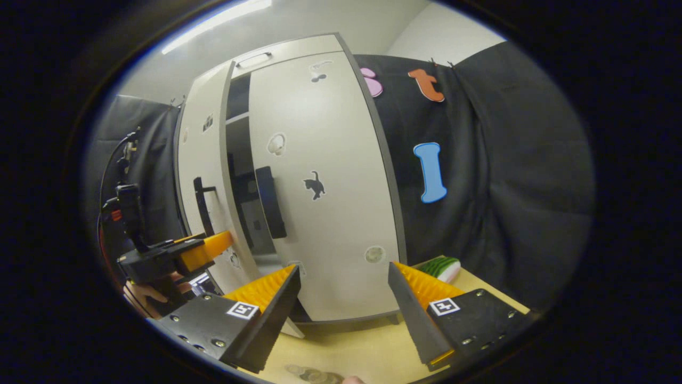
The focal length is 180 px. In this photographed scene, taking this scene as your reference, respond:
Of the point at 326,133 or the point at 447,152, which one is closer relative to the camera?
the point at 326,133

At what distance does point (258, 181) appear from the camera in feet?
0.923

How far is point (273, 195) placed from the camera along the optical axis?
0.930 feet

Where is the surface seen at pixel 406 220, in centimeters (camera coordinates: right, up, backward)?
(29.1, -12.4, -72.2)

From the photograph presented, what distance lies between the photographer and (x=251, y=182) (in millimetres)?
581

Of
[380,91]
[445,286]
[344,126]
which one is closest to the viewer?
[445,286]

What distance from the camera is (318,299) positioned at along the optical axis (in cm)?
34.8

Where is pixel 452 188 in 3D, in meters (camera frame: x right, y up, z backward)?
(0.538, 0.045, -0.706)

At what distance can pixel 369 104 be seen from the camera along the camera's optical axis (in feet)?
0.981

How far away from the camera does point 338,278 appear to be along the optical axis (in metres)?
0.339

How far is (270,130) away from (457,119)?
90.9 centimetres

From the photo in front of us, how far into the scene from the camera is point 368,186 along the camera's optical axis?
0.315 m

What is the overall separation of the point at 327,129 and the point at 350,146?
0.201ft

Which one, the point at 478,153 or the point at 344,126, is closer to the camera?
the point at 344,126

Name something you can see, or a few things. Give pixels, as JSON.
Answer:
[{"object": "light wooden table", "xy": [363, 341]}]

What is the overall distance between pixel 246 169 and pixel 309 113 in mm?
418

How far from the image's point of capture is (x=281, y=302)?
0.090 meters

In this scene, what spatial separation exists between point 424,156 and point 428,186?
0.161 m
